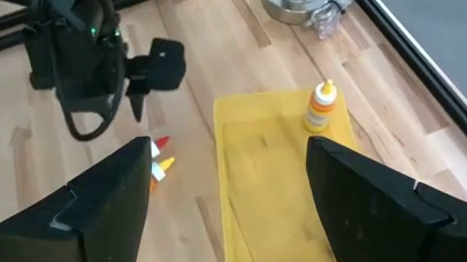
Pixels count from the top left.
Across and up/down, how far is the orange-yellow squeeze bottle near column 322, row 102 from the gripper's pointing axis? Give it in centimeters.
15.2 right, 13.4 down
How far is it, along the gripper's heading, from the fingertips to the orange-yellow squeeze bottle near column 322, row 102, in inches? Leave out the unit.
14.6
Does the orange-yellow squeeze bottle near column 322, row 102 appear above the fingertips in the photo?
yes
